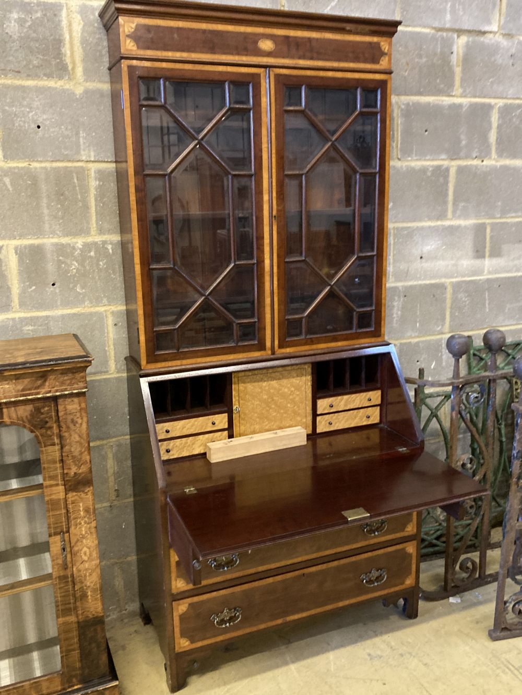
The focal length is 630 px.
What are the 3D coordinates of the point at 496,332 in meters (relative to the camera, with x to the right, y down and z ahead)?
(0.84, -0.05, 2.24)

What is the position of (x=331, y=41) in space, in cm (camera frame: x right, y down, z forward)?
(20, -88, 180)

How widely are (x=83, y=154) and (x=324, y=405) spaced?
112 centimetres

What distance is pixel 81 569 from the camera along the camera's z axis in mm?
1717

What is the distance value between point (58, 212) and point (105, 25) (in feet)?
1.81

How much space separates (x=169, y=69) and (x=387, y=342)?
3.53ft

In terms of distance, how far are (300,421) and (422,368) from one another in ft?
1.75

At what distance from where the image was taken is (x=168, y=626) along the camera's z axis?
1812mm

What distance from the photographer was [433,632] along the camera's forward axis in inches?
84.1

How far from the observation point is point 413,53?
2252mm

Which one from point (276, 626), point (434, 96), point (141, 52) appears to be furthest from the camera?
point (434, 96)

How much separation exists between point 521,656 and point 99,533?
145cm

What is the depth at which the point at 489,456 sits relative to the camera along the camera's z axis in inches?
91.0

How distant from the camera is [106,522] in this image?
7.09 ft

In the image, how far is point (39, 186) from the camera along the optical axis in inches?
73.1

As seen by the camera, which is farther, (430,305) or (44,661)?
(430,305)

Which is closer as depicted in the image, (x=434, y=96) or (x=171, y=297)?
(x=171, y=297)

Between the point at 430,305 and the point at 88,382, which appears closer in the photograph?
the point at 88,382

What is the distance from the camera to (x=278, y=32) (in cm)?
174

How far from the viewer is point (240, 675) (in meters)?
1.96

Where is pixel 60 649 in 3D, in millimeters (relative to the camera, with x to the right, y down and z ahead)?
(-557, 838, 1736)

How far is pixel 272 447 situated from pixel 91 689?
87 centimetres

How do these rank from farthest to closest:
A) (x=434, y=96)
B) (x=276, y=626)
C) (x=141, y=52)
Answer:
(x=434, y=96), (x=276, y=626), (x=141, y=52)
